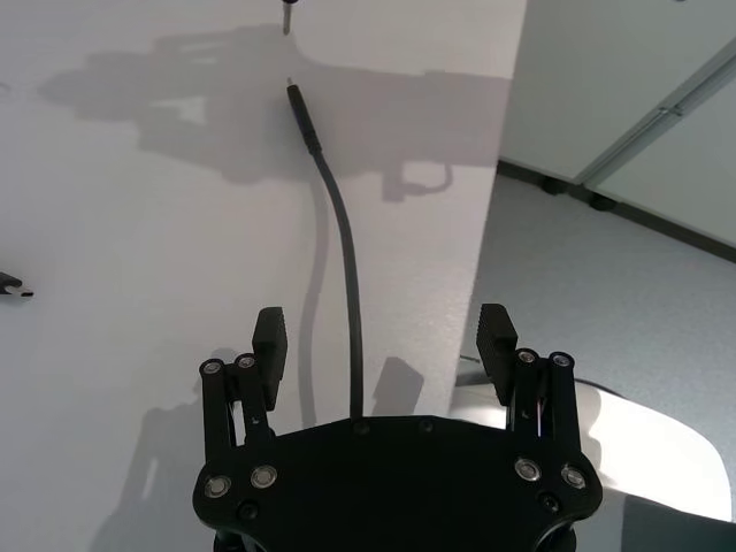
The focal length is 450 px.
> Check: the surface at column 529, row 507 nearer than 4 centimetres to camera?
Nope.
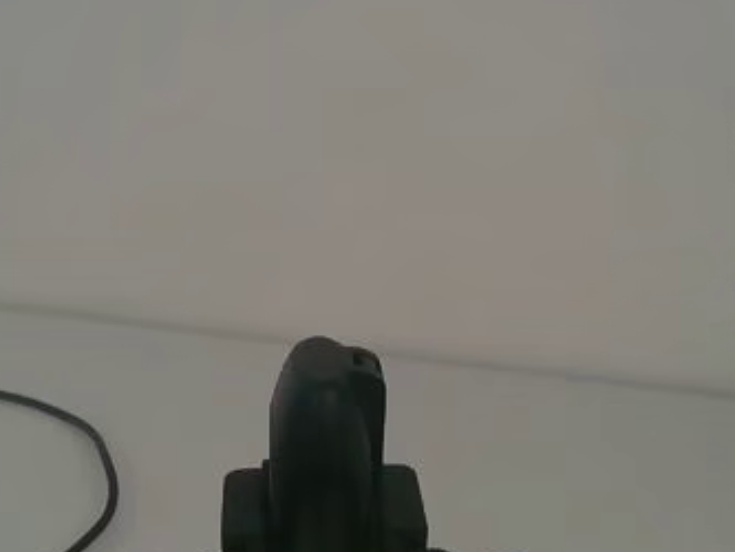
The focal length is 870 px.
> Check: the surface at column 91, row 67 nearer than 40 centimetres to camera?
Nope.
